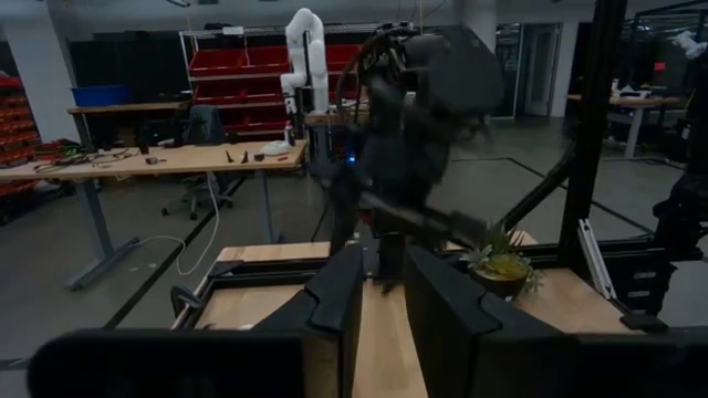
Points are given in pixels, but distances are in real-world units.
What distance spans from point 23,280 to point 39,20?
3.557m

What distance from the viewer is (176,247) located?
3038 mm

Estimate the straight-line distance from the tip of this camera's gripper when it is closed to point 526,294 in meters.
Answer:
0.651

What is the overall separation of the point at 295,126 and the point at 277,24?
3040mm

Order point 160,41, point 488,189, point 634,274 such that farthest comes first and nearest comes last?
point 160,41, point 488,189, point 634,274

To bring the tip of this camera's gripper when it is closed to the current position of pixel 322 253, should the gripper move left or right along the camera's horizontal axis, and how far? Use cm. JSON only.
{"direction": "left", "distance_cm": 9.0}

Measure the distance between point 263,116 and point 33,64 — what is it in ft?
9.351

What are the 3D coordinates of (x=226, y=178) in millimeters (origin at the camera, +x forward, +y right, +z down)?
(4737, -1729, -306)

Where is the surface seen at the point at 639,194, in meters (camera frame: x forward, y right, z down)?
(3.563, 2.850, -0.076)

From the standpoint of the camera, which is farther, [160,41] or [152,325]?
[160,41]

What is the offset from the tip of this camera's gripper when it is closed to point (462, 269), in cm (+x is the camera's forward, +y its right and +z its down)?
(61.2, 20.4, 11.7)

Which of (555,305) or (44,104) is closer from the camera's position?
(555,305)

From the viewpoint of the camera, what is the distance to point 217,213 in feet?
11.728

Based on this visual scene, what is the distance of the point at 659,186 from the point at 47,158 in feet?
18.505

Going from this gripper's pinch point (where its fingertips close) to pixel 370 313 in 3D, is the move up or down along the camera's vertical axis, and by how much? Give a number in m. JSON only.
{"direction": "down", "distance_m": 0.178}

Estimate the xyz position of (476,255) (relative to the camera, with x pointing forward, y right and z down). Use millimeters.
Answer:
(648, 217, 99)

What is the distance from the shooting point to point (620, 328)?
22.15 inches

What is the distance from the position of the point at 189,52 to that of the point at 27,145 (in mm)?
2370

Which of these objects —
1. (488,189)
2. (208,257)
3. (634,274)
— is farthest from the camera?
(488,189)

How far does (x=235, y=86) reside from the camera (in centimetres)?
488.5

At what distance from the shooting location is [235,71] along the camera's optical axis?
15.772ft

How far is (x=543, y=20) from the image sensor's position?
5606mm

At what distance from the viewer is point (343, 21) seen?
16.524ft

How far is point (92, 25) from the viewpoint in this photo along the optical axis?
15.152ft

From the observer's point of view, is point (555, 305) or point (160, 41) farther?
point (160, 41)

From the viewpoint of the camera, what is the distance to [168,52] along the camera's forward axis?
4740mm

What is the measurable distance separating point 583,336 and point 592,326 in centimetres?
67.0
